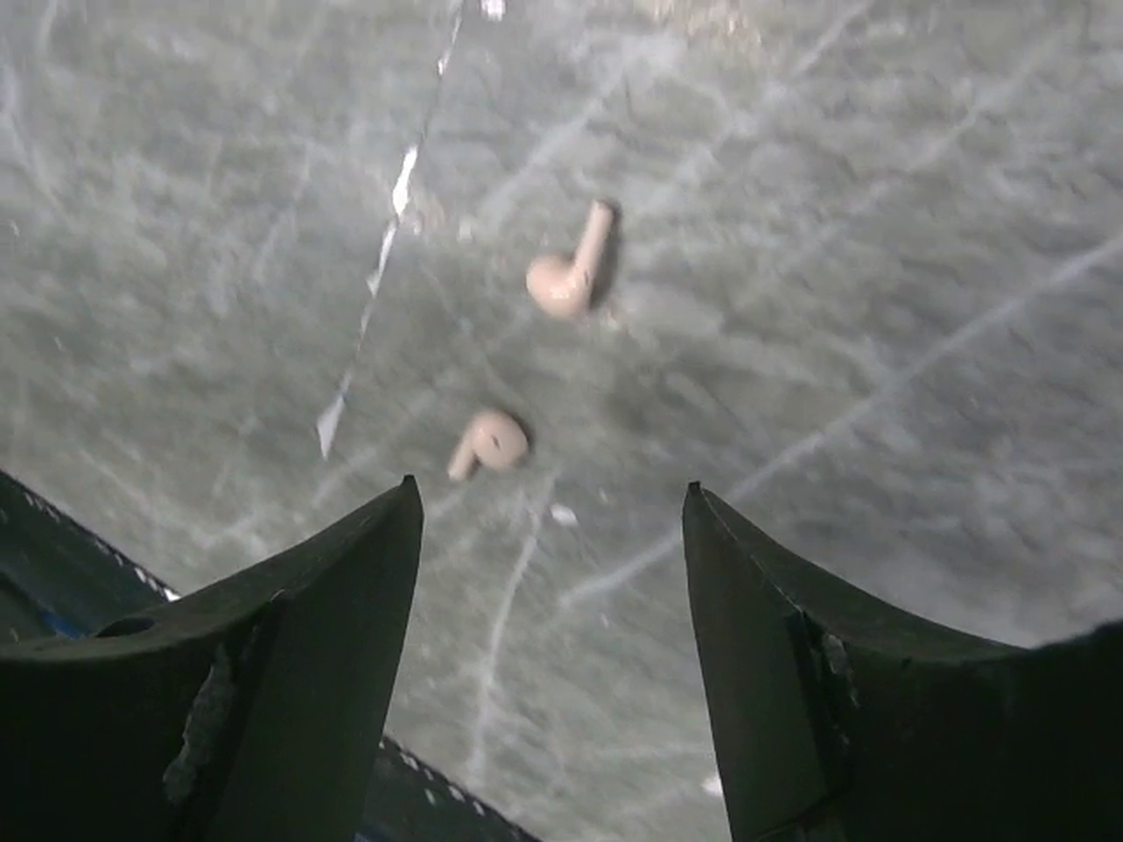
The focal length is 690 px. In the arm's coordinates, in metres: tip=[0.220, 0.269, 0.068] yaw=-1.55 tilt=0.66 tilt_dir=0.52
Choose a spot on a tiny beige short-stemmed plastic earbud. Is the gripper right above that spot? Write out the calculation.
Tiny beige short-stemmed plastic earbud: at (558, 281)
Where the gripper would land: (626, 425)
Error right in the picture ≈ -0.015 m
Error up in the picture ≈ 0.041 m
Picture right, in the arm's axes = (cos(yaw), sin(yaw)) = (cos(-1.55), sin(-1.55)) = (0.021, -1.000)
Picture up, in the arm's axes = (-sin(yaw), cos(yaw)) = (1.000, 0.021)
Move = error right × picture right + error up × picture up = -0.015 × (0.021, -1.000) + 0.041 × (1.000, 0.021) = (0.041, 0.016) m
Goal = tip + move = (0.220, 0.269) + (0.041, 0.016) = (0.261, 0.285) m
Distance to move = √(0.041² + 0.016²) = 0.044 m
Lined up (within 0.02 m)? 0.044 ≥ 0.02, so no
